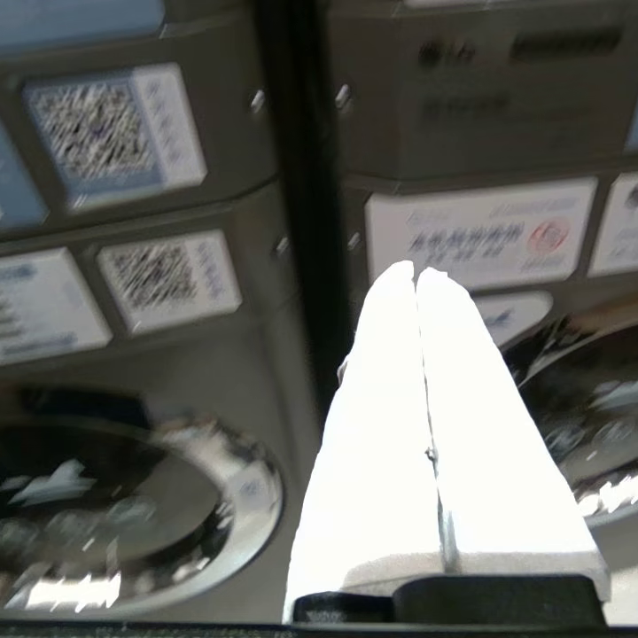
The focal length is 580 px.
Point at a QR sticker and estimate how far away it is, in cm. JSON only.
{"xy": [170, 276], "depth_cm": 49.7}
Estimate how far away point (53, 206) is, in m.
0.427
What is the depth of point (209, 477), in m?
0.716
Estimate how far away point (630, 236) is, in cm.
53.3
